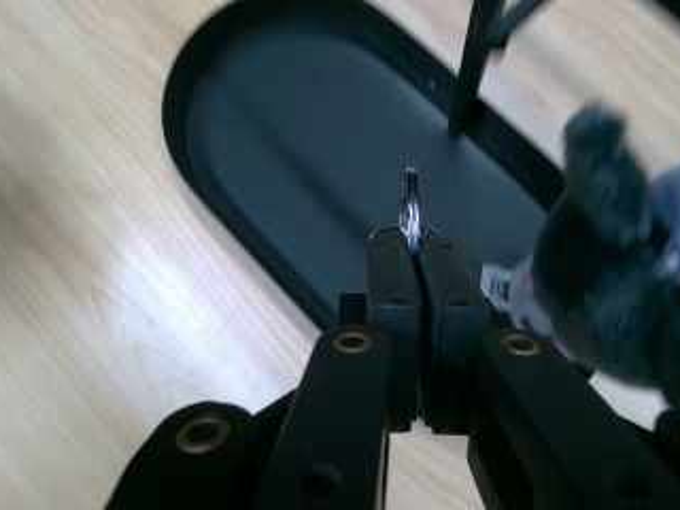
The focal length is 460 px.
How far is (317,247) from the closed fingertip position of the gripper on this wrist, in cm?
17.2

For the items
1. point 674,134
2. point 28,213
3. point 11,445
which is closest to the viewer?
point 674,134

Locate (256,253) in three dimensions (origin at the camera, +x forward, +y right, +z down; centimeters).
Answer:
(28.5, -5.0, -0.1)

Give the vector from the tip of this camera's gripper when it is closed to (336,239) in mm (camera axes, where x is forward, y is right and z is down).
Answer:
(168, -18, -16)

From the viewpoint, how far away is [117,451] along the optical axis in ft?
0.919

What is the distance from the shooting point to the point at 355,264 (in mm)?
276

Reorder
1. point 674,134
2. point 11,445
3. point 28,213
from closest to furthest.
point 674,134 < point 11,445 < point 28,213

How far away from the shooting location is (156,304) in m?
0.290

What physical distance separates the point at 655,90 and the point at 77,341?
38.9 cm

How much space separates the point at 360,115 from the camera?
0.287 m

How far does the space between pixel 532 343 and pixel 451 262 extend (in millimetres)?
25

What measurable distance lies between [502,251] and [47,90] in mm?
316

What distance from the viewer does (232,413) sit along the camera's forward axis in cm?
6.2

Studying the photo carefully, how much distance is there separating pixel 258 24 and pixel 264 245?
144mm

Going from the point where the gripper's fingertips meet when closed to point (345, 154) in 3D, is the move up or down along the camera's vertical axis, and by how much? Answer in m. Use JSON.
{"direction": "up", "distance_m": 0.069}

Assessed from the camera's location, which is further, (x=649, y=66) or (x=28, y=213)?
(x=28, y=213)

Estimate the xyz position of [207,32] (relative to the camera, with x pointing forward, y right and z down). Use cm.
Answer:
(28.6, -8.0, -13.5)

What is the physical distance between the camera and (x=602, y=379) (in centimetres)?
24.9

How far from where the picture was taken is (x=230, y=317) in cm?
28.3

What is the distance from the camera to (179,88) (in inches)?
11.56

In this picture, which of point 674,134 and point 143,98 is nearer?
point 674,134

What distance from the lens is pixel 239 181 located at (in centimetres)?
29.4

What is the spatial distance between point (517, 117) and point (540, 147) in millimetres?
24

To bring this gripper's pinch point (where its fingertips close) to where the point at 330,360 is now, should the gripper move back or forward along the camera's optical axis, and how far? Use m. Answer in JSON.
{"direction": "back", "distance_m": 0.043}

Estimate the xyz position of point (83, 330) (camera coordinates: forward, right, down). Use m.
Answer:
(0.294, -0.157, 0.046)

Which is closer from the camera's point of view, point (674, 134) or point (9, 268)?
point (674, 134)

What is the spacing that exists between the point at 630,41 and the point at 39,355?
0.417 metres
